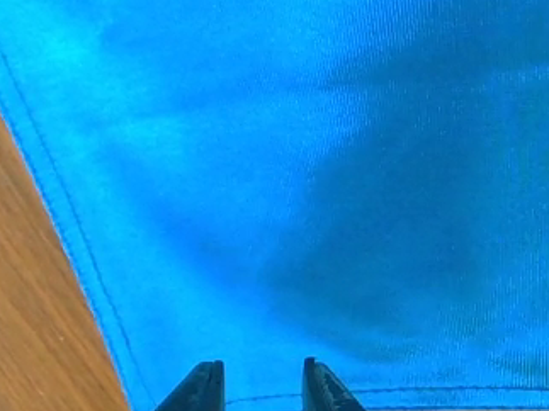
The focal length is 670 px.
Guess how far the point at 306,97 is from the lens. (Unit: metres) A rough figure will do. About 0.14 metres from the camera.
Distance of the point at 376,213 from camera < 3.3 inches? nope
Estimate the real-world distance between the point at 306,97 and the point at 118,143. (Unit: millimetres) It comes to 47 millimetres.
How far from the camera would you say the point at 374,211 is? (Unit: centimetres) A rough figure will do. 15 centimetres, roughly.
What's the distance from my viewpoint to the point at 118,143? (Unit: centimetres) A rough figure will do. About 16 centimetres.
